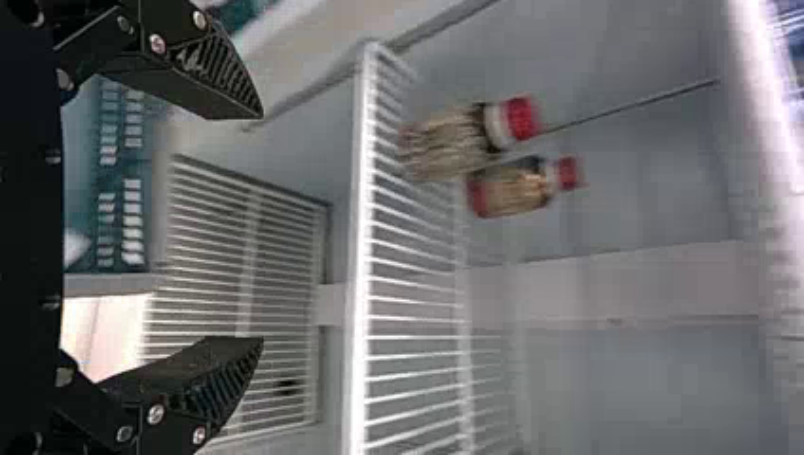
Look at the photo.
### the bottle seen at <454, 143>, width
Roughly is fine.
6 cm.

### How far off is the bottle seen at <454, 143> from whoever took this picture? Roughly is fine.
38 cm.

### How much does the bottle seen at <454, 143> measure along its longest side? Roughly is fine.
13 cm.

